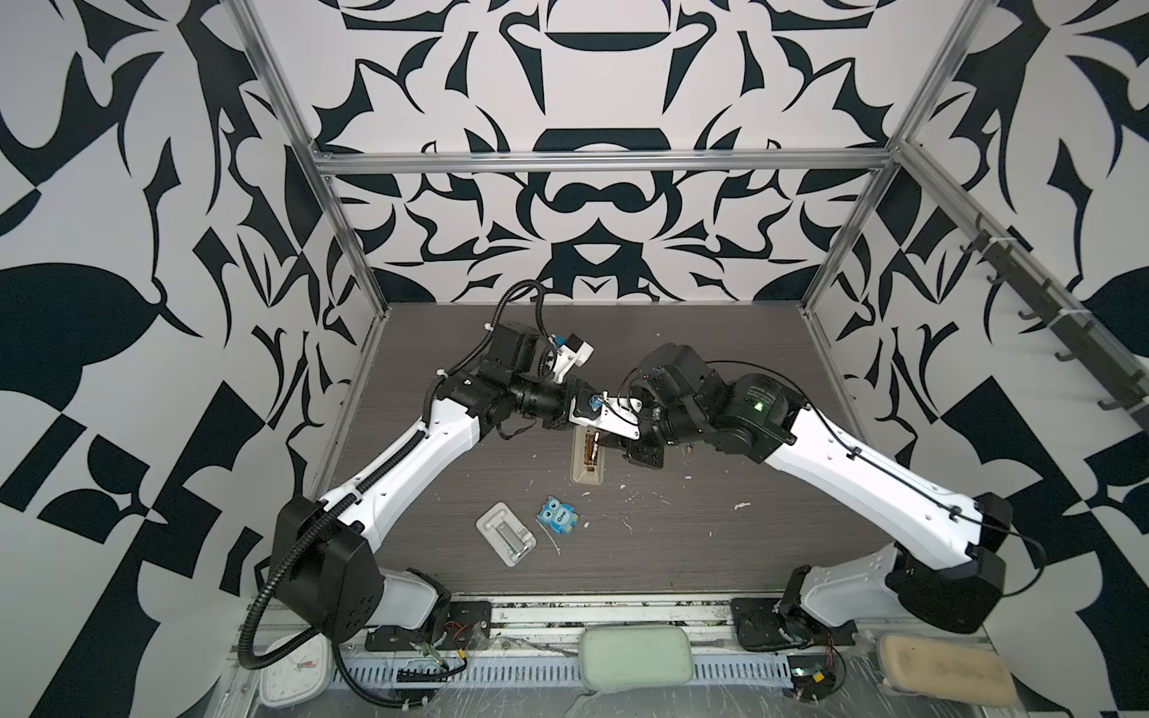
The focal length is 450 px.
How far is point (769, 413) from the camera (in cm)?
45.7
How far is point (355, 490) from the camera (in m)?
0.437
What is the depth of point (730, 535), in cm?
85.4
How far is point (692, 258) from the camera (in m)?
1.170
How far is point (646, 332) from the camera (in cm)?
117.1
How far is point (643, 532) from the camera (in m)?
0.855
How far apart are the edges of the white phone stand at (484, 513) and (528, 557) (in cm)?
11.5
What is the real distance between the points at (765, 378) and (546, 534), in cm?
54.6
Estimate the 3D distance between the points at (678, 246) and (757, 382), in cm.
72.7
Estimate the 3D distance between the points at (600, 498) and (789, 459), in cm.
51.2
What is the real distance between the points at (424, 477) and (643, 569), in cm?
49.3
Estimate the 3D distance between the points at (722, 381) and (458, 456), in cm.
32.4
